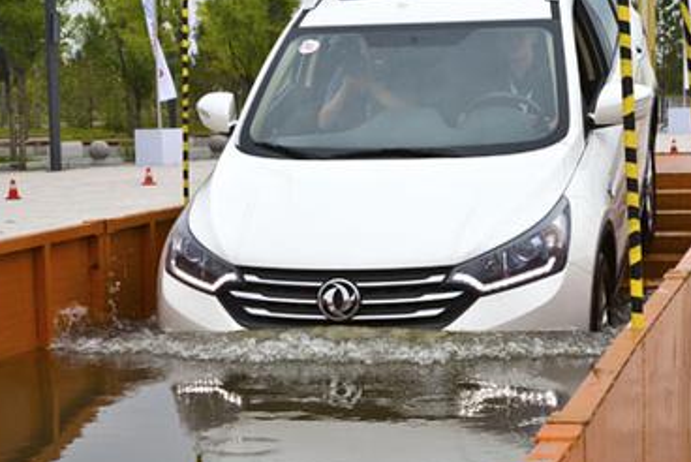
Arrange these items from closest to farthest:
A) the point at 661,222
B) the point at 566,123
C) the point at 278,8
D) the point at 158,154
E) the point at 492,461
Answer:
the point at 492,461 < the point at 566,123 < the point at 661,222 < the point at 158,154 < the point at 278,8

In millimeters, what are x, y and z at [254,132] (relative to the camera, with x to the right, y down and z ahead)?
(-554, -600, 9453)

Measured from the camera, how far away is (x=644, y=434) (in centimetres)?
440

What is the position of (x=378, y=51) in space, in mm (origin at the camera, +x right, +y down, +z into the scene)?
(206, -1130, 9817)

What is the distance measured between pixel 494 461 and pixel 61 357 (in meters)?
3.13

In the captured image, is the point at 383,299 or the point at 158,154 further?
the point at 158,154

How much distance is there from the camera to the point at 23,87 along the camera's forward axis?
48.4m

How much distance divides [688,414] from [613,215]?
3320 mm

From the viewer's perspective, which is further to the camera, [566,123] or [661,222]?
[661,222]

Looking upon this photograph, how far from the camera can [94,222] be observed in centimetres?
938

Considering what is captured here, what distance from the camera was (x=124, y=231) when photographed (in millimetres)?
9891

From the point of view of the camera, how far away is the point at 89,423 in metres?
7.24

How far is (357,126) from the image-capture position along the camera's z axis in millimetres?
9276

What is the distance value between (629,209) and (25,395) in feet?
11.6

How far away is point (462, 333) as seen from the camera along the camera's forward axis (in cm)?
772

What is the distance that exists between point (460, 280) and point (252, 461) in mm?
1821

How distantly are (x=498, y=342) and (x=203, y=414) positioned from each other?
5.01ft

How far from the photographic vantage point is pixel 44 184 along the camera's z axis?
3287 cm

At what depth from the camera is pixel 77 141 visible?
7231 cm

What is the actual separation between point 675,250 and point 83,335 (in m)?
5.37

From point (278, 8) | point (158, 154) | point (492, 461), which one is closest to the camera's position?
point (492, 461)

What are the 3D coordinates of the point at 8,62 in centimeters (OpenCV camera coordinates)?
(-1057, -527, 4830)
